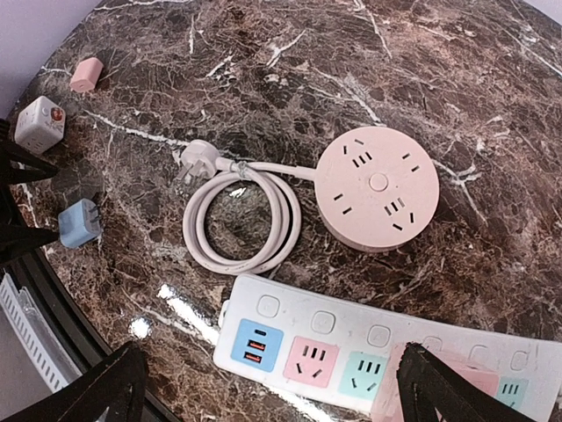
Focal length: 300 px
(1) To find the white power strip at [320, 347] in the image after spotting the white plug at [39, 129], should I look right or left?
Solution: right
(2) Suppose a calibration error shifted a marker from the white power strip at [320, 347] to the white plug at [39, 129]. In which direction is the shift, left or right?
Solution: left
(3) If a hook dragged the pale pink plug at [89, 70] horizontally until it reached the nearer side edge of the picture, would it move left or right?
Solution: left
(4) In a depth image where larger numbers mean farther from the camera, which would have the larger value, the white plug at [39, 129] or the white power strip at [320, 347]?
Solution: the white plug
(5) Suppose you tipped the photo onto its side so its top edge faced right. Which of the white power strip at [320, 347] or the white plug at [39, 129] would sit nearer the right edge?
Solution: the white plug
